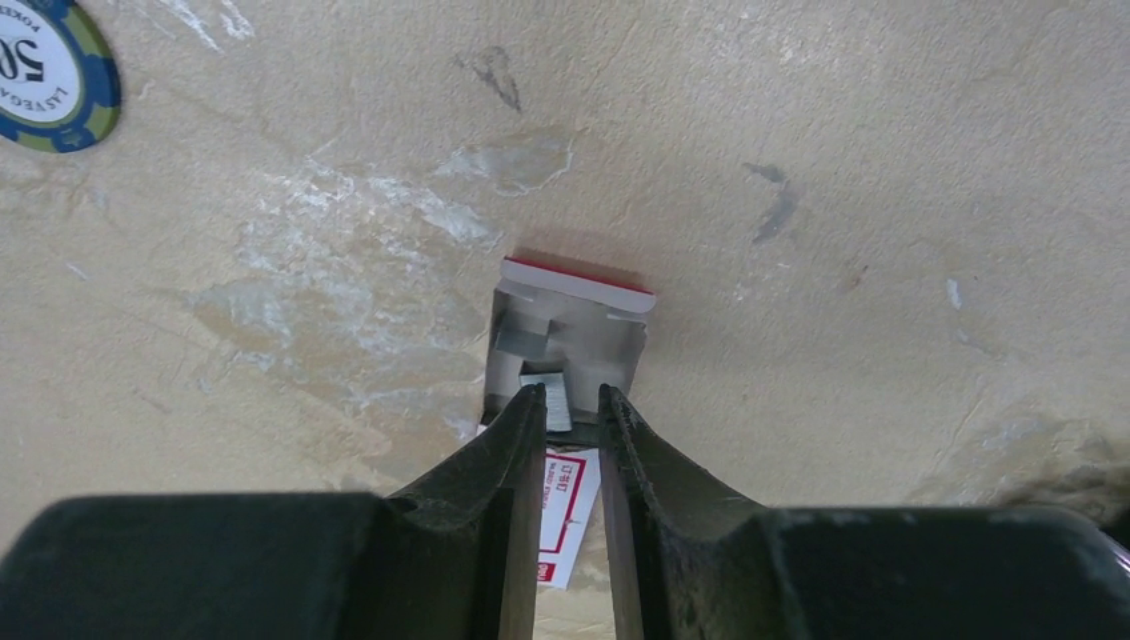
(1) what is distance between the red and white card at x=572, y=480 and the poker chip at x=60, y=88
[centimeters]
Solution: 15.6 cm
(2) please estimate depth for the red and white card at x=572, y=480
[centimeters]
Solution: 17.0 cm
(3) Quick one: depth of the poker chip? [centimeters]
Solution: 12.8 cm
